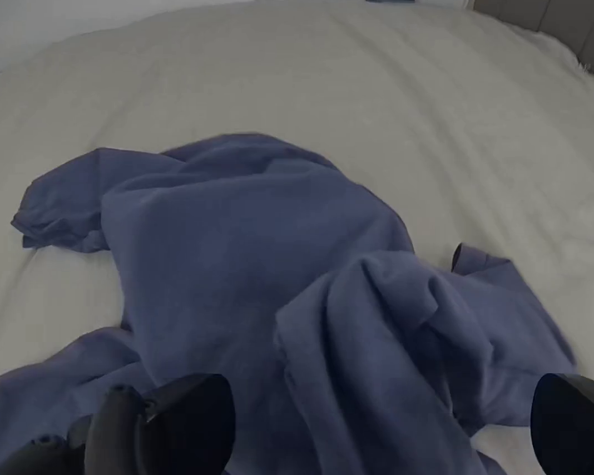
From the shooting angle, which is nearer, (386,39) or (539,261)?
(539,261)

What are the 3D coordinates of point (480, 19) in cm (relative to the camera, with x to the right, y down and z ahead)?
(45.8, -60.9, 62.4)

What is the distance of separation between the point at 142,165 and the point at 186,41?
0.37m

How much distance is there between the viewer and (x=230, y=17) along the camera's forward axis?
0.57 m

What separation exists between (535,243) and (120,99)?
1.619 ft

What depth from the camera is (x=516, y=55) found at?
463 mm

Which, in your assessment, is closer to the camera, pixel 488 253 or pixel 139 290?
pixel 139 290

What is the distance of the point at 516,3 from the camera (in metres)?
0.57

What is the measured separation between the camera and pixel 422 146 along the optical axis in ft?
0.93

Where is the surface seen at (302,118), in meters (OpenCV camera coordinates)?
(0.001, -0.121, 0.311)

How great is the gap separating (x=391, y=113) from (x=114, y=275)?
30.1cm

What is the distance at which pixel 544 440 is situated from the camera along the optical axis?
6.2 cm

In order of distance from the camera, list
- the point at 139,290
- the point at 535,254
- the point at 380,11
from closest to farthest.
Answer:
1. the point at 139,290
2. the point at 535,254
3. the point at 380,11

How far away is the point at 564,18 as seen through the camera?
441mm

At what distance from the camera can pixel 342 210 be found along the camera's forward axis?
18.5cm

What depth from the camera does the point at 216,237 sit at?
0.567 feet

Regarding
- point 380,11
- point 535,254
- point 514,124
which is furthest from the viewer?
point 380,11

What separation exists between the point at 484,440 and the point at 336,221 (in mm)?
159

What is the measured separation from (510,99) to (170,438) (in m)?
0.50

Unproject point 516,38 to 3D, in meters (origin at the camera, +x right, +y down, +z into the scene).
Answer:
(0.493, -0.494, 0.529)

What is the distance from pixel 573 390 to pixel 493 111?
385mm

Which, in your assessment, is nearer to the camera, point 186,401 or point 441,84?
point 186,401

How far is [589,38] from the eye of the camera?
394 mm
